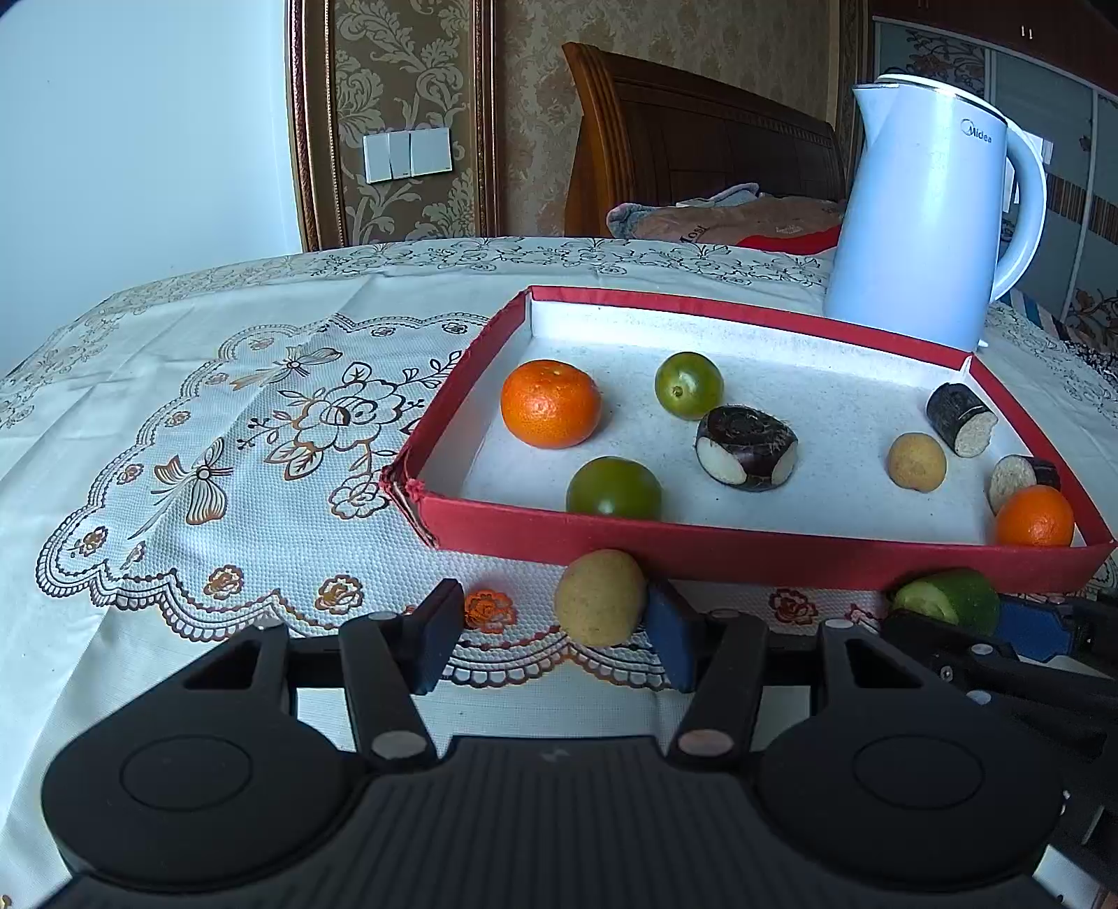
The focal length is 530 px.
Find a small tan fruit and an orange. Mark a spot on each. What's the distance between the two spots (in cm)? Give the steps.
Small tan fruit: at (599, 594), depth ≈ 13.7 cm
Orange: at (549, 402), depth ≈ 21.3 cm
Offset across the image ≈ 6.2 cm
Depth offset = 21.3 - 13.7 = 7.6 cm
Distance = sqrt(offset across the image^2 + depth offset^2) = sqrt(6.2^2 + 7.6^2) = 9.8 cm
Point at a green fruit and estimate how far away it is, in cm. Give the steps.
Position in the image: (615, 487)
Edge pixels: (570, 482), (661, 491)
Size in pixels = sqrt((661 - 570)^2 + (491 - 482)^2) = 91 px
Real size ≈ 3.1 cm
Distance from the camera = focal length * real size / size in pixels = 530 * 3.1 / 91 = 18.1 cm
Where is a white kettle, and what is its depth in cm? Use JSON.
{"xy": [917, 266], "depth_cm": 29.8}
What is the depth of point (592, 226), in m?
1.104
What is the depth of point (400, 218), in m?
0.845
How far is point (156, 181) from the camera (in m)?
0.571
